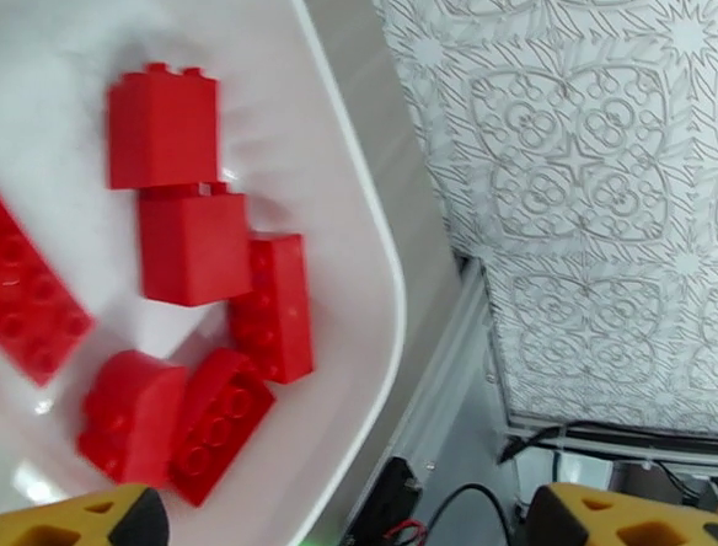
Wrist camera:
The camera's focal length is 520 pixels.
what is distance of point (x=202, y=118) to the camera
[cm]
About 16.2 centimeters
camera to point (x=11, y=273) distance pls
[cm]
About 12.3 centimeters
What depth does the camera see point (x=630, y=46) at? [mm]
About 301 millimeters
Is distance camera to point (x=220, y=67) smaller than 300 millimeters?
Yep
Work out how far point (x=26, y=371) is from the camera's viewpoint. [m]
About 0.129 meters
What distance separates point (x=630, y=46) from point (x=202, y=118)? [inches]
About 12.0 inches
